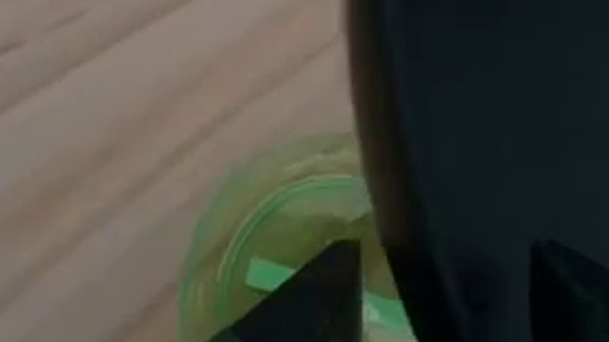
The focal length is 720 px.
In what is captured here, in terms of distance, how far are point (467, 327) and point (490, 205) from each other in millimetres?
32

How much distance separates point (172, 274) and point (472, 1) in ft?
0.617

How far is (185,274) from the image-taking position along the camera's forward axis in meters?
0.286

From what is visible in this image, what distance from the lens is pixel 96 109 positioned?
302mm

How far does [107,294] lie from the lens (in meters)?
0.274

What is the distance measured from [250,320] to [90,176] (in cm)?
22.4

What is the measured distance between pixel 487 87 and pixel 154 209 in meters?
0.191

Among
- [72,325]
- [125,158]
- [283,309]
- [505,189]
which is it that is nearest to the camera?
[283,309]

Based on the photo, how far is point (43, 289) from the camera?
0.878 ft

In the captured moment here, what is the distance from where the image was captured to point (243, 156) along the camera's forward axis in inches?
12.42

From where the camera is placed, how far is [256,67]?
33.7 centimetres

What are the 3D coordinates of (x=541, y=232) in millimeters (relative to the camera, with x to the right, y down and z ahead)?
(43, 11, 126)

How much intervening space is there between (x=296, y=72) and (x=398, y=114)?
0.827 feet

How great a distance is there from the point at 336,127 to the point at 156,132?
82mm

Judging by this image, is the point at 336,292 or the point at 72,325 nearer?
the point at 336,292

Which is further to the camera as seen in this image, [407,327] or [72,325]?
[407,327]

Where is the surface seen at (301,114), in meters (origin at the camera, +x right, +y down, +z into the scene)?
(-0.001, -0.026, 0.335)

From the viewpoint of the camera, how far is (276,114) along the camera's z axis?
33.0 cm

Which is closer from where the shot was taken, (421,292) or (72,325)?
(421,292)

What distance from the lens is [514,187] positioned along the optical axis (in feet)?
0.411

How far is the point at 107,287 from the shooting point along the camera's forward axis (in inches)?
10.82

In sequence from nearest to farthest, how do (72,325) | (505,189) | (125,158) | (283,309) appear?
(283,309)
(505,189)
(72,325)
(125,158)

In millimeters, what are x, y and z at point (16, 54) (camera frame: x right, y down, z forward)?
(-113, -47, 300)
